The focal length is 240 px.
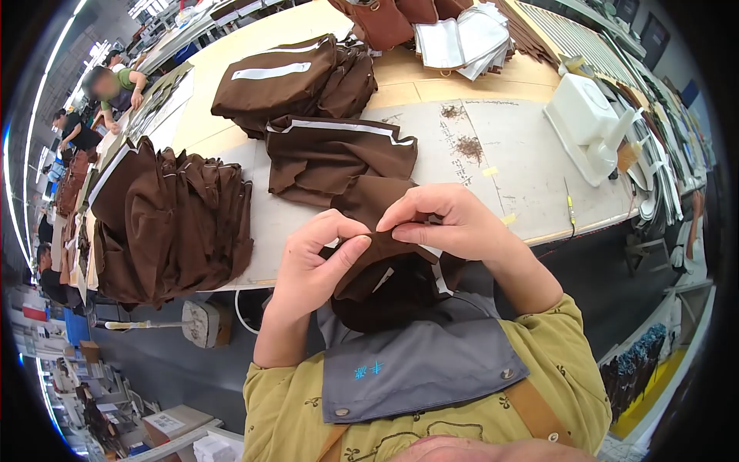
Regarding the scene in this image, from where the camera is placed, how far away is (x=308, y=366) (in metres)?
0.290

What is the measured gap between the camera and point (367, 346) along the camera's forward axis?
0.916 ft

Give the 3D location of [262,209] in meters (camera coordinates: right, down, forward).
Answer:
(-0.214, -0.036, 0.486)

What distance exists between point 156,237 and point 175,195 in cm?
8.0

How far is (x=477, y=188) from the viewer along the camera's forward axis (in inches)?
16.83

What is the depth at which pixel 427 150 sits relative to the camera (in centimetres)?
46.6

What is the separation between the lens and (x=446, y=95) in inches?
19.85

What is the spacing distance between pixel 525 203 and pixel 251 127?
610 millimetres

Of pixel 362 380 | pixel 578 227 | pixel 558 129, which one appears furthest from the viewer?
pixel 558 129

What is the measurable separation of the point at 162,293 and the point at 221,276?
0.143 m

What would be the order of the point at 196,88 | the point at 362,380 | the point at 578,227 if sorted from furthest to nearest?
1. the point at 196,88
2. the point at 578,227
3. the point at 362,380

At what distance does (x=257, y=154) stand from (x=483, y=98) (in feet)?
1.948

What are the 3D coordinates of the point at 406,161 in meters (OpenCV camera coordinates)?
(0.089, -0.124, 0.445)

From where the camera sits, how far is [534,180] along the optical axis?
415 mm

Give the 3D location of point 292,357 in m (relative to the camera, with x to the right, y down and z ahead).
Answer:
(-0.101, 0.194, 0.303)

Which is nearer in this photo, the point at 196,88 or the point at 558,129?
the point at 558,129

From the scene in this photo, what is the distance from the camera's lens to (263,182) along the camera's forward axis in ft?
1.668

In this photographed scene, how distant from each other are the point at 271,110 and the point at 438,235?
412 millimetres

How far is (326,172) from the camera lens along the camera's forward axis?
0.472 m

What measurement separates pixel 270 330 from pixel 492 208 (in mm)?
430

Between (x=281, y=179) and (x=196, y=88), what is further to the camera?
(x=196, y=88)

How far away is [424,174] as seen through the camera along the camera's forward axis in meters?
0.453

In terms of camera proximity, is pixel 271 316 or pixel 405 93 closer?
pixel 271 316
